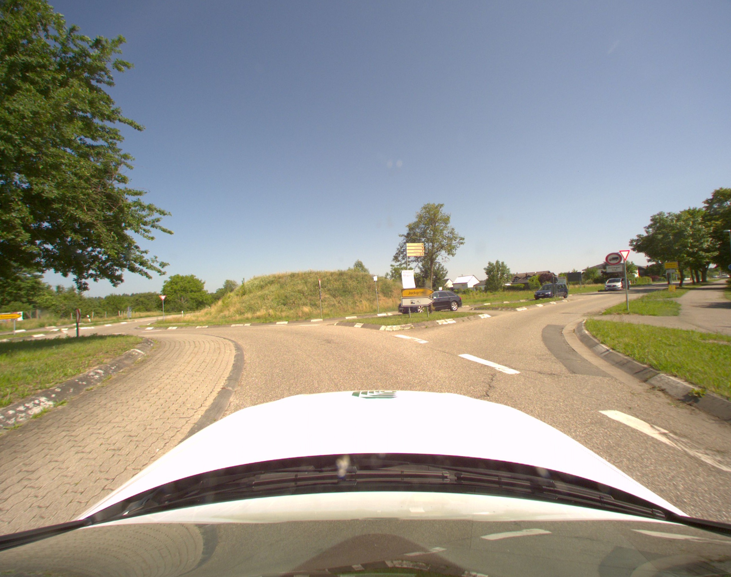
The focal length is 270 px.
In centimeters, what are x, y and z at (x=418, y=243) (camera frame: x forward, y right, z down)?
(1393, 245, -220)

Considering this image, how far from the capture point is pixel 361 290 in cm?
2872

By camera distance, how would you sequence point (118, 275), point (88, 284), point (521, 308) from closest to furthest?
point (118, 275)
point (88, 284)
point (521, 308)

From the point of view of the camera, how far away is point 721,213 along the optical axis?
101ft

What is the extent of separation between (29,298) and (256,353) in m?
80.9

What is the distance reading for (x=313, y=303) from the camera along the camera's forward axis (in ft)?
85.3

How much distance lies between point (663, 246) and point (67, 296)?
116071 millimetres

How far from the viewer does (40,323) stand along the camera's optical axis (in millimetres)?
32842

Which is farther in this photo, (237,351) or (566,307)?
(566,307)

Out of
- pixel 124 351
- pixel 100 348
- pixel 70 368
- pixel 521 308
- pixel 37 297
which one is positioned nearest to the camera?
pixel 70 368

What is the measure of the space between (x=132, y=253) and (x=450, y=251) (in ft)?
39.8

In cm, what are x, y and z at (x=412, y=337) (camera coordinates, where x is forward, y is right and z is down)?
(838, 128, 152)

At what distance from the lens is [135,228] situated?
28.1 ft

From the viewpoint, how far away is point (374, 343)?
7.61m

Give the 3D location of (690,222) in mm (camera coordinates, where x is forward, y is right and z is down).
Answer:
(28085, 32858, -6510)

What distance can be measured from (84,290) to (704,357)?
15.9 meters

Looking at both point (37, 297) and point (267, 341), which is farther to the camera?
point (37, 297)

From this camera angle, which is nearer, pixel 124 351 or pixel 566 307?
pixel 124 351

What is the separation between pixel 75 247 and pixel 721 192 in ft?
180

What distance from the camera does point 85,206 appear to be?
6060mm

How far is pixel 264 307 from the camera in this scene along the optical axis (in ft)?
85.6

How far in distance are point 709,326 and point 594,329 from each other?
186 inches

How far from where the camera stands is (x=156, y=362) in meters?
5.56
